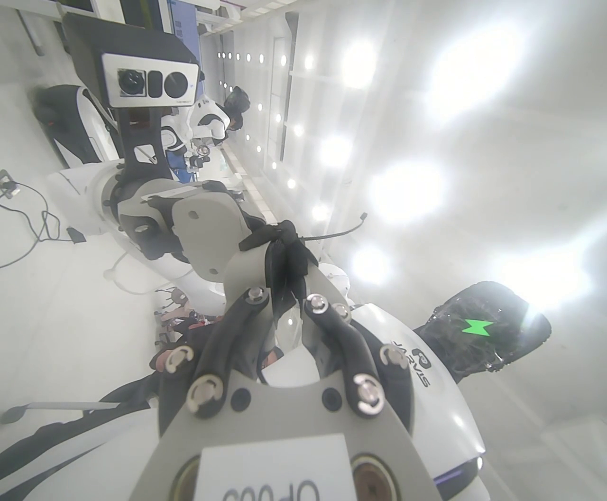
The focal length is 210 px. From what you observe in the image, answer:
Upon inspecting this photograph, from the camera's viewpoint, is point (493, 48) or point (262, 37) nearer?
point (493, 48)

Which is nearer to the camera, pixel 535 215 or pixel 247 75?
pixel 535 215

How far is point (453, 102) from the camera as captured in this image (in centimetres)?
290.9

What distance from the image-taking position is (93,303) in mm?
1718

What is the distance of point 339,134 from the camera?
4.493m

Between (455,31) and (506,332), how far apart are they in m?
4.229

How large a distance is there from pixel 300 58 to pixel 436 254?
520.2 cm

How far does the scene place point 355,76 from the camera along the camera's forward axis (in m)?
4.013

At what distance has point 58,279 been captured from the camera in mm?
1381

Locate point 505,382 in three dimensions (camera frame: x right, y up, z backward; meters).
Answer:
(2.896, -1.813, -2.874)

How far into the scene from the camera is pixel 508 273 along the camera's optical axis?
2628mm

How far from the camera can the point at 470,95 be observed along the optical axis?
9.040ft

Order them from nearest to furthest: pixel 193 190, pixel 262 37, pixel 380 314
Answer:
pixel 193 190 < pixel 380 314 < pixel 262 37

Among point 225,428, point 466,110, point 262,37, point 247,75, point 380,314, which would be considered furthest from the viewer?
point 247,75

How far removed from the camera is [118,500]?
0.223 meters

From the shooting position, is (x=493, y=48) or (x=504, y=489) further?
(x=504, y=489)

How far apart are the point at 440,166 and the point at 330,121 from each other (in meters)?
2.521

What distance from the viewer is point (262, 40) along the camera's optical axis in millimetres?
5623

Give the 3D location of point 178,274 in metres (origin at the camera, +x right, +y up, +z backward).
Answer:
(-0.192, -0.043, -0.356)

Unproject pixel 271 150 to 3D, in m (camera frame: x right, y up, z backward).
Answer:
(-0.631, 3.030, -6.483)

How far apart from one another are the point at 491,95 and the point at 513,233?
171.4 cm

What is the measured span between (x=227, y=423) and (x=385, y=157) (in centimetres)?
448.1

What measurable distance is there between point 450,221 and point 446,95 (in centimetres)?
176.2
